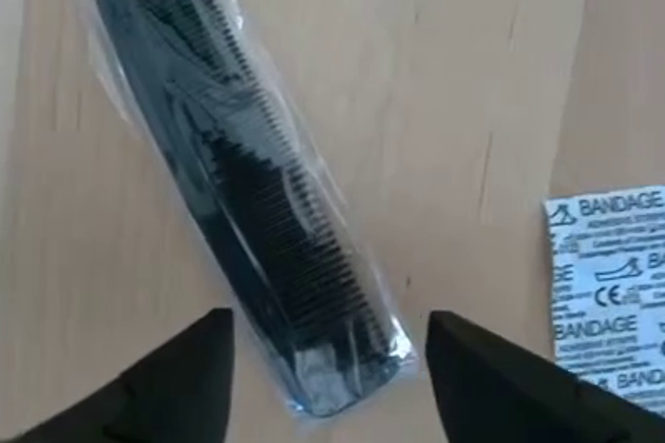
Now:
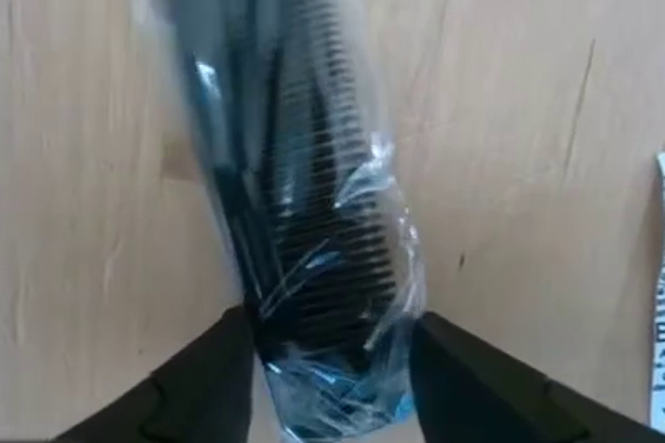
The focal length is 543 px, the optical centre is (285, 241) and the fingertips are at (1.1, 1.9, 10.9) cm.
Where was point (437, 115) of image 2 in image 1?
[385, 174]
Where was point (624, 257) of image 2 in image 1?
[525, 275]
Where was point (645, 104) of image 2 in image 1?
[531, 167]
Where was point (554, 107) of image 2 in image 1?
[468, 167]
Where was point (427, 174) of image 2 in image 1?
[380, 215]
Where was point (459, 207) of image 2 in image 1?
[405, 238]
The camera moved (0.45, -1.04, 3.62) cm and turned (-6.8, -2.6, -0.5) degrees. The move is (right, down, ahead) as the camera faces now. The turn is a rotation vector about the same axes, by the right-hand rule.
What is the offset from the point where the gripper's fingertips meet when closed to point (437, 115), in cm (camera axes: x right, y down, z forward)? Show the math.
In image 1: (385, 174)
Lens distortion: small
Corrected for the turn = (385, 174) rotated by (6.8, 2.6, 0.5) degrees = (414, 107)
Disparity in x = 414 - 437 = -23 px
Pixels from centre = 414 - 285 = 129 px
Depth = (focal length * move right - pixels from centre * move ahead) / disparity = (543 * 0.45 - 129 * 3.62) / (-23) = (244.35 - 466.98) / (-23) = -222.63 / (-23) = 9.7 cm
Right of the camera = (x - centre x) * depth / focal length = (437 - 285) * 9.7 / 543 = 2.7 cm
Down from the camera = (y - centre y) * depth / focal length = (115 - 241) * 9.7 / 543 = -2.3 cm
From the fingertips = (right, down, depth) - fingertips = (2.7, -2.3, 9.7) - (1.1, 1.9, 10.9) = (1.6, -4.2, -1.2) cm
Between the fingers? no
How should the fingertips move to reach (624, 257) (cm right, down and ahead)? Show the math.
In image 1: (525, 275)
Lens distortion: small
Corrected for the turn = (525, 275) rotated by (6.8, 2.6, 0.5) degrees = (555, 213)
Disparity in x = 555 - 624 = -69 px
Pixels from centre = 555 - 285 = 270 px
Depth = (focal length * move right - pixels from centre * move ahead) / disparity = (543 * 0.45 - 270 * 3.62) / (-69) = (244.35 - 977.4) / (-69) = -733.05 / (-69) = 10.6 cm
Right of the camera = (x - centre x) * depth / focal length = (624 - 285) * 10.6 / 543 = 6.6 cm
Down from the camera = (y - centre y) * depth / focal length = (257 - 241) * 10.6 / 543 = 0.3 cm
From the fingertips = (right, down, depth) - fingertips = (6.6, 0.3, 10.6) - (1.1, 1.9, 10.9) = (5.5, -1.6, -0.3) cm
Between the fingers? no
